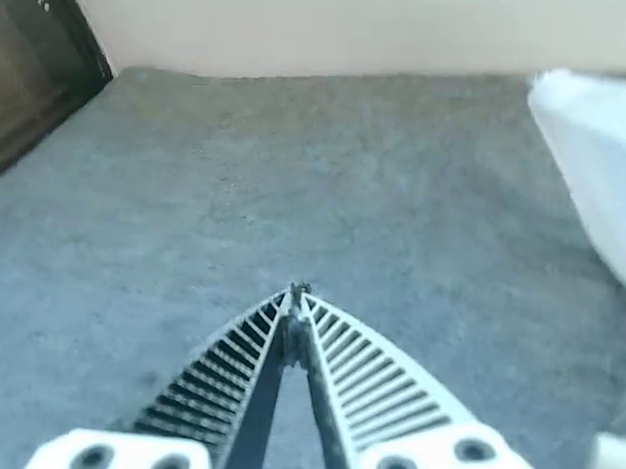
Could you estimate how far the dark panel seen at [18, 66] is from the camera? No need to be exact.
58 cm.
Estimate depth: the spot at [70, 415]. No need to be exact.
28 cm.
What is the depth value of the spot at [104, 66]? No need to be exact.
65 cm.
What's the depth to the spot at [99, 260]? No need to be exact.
38 cm.
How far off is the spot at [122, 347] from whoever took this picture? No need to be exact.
31 cm.
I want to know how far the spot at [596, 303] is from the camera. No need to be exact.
29 cm.
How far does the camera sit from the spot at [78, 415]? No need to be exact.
28 cm.
